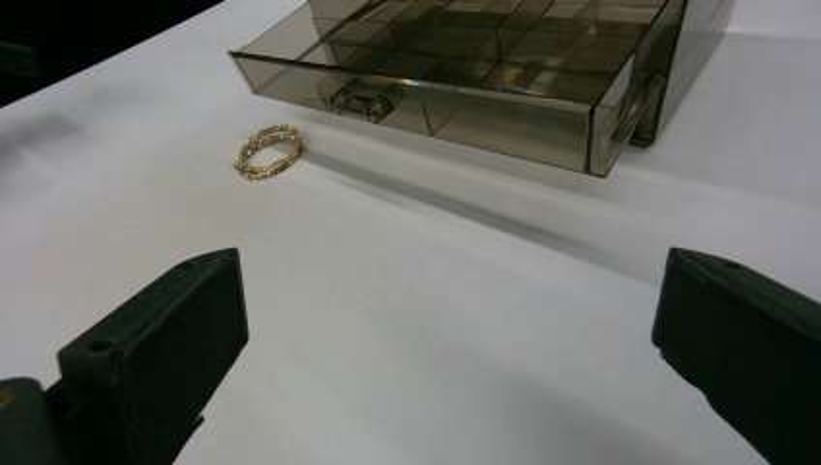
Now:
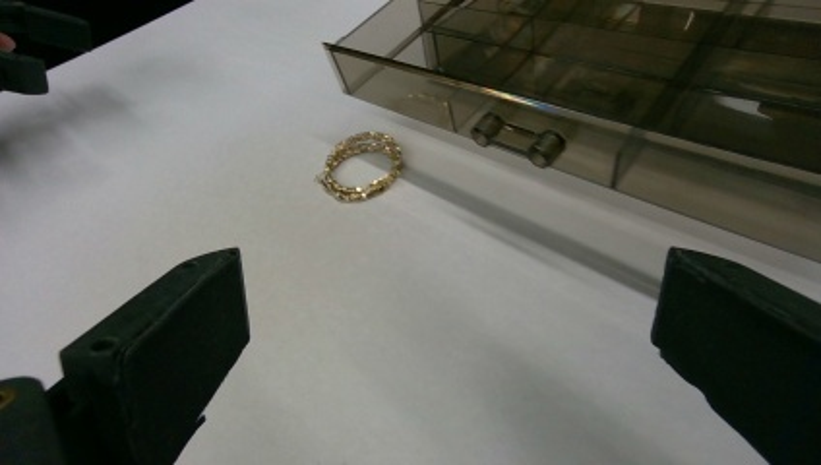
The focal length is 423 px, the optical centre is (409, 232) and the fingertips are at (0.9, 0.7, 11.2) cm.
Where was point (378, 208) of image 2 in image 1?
[279, 182]
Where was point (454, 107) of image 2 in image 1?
[322, 89]
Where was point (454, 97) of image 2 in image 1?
[322, 81]
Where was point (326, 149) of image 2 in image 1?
[241, 142]
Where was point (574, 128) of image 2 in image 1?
[397, 93]
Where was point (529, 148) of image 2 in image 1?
[366, 109]
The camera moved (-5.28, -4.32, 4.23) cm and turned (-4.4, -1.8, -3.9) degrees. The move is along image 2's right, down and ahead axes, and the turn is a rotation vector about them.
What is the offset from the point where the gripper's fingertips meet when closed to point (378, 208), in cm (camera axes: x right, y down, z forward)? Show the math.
In image 1: (279, 182)
Lens distortion: small
With the camera's turn undone = (279, 182) rotated by (4.4, 1.8, 3.9) degrees = (297, 141)
Shift in x = 297 - 378 = -81 px
Pixels from centre = 297 - 409 = -112 px
Depth = (focal length * move right - pixels from centre * move ahead) / shift = (423 * (-5.28) - (-112) * 4.23) / (-81) = (-2233.44 - (-473.76)) / (-81) = -1759.68 / (-81) = 21.7 cm
Right of the camera = (x - centre x) * depth / focal length = (378 - 409) * 21.7 / 423 = -1.6 cm
Down from the camera = (y - centre y) * depth / focal length = (208 - 232) * 21.7 / 423 = -1.2 cm
Offset = (right, down, depth) - fingertips = (-1.6, -1.2, 21.7) - (0.9, 0.7, 11.2) = (-2.5, -1.9, 10.5) cm
Would the fingertips close on that exact spot? no
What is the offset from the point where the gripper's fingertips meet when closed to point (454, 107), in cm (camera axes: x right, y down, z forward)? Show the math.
In image 1: (322, 89)
Lens distortion: small
With the camera's turn undone = (322, 89) rotated by (4.4, 1.8, 3.9) degrees = (345, 47)
Shift in x = 345 - 454 = -109 px
Pixels from centre = 345 - 409 = -64 px
Depth = (focal length * move right - pixels from centre * move ahead) / shift = (423 * (-5.28) - (-64) * 4.23) / (-109) = (-2233.44 - (-270.72)) / (-109) = -1962.72 / (-109) = 18.0 cm
Right of the camera = (x - centre x) * depth / focal length = (454 - 409) * 18.0 / 423 = 1.9 cm
Down from the camera = (y - centre y) * depth / focal length = (107 - 232) * 18.0 / 423 = -5.3 cm
Offset = (right, down, depth) - fingertips = (1.9, -5.3, 18.0) - (0.9, 0.7, 11.2) = (1.0, -6.0, 6.8) cm
Would the fingertips close on that exact spot? no
